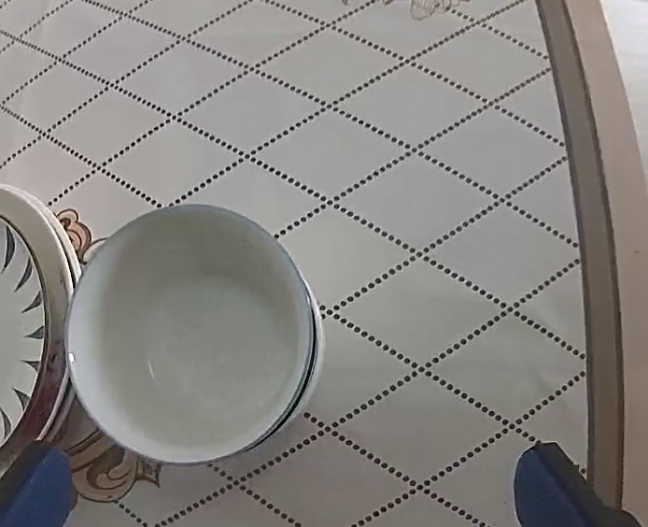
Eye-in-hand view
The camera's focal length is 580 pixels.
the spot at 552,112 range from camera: 14.0 in
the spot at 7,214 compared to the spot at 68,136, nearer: the spot at 7,214
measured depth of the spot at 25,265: 13.2 in
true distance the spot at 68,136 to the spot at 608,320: 15.3 in
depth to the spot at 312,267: 13.7 in
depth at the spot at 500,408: 12.4 in
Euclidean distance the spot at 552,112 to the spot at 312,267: 7.5 in
